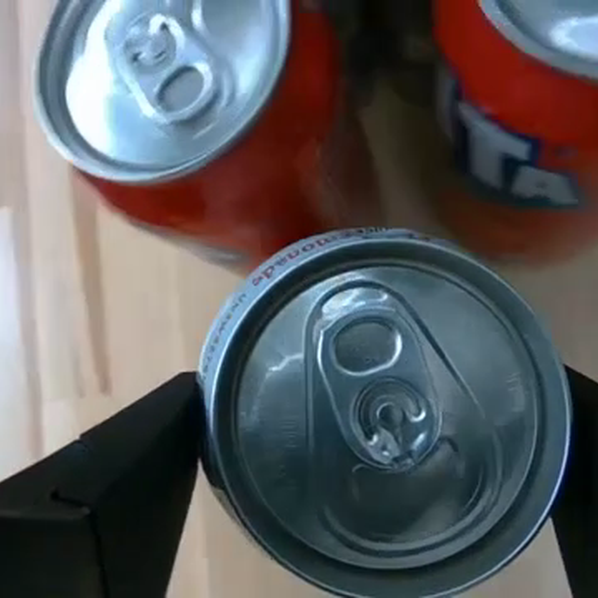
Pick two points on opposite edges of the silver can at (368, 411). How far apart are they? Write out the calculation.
Physical size ≈ 5.6 cm
Opposite edges: (208, 411), (570, 411)
Size in the image = 570 − 208 = 362 px
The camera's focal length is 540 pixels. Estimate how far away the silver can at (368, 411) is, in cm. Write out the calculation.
Distance from the camera = focal length × physical size / size in the image = 540 × 5.6 / 362 = 8.4 cm
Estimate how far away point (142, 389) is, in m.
0.278
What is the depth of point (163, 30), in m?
0.103
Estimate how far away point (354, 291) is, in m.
0.088
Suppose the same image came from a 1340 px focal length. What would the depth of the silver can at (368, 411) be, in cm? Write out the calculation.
Distance from the camera = focal length × physical size / size in the image = 1340 × 5.6 / 362 = 20.7 cm
